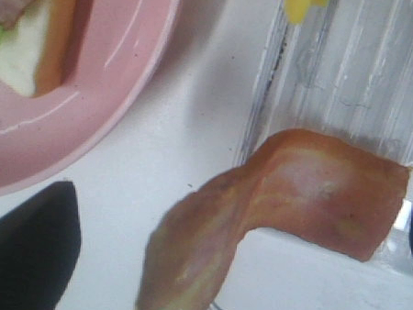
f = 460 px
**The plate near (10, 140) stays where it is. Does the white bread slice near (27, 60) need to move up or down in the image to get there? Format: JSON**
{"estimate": "down"}

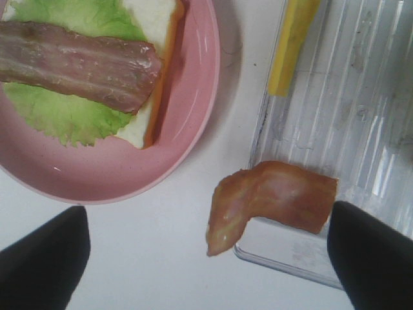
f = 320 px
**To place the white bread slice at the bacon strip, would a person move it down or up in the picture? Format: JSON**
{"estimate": "down"}

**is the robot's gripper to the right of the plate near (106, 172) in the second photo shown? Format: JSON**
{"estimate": true}

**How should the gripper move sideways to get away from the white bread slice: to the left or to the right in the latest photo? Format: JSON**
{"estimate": "right"}

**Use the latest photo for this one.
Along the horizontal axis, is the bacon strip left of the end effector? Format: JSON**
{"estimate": true}

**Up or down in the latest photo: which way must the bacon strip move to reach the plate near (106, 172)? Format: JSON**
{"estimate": "down"}

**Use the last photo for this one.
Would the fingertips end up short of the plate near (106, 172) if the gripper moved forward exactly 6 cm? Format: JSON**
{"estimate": true}

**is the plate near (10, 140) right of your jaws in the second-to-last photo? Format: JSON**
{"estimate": false}

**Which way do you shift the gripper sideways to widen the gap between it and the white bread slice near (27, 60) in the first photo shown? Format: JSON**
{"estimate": "right"}

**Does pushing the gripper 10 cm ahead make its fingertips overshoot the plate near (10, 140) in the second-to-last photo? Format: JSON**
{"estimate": true}

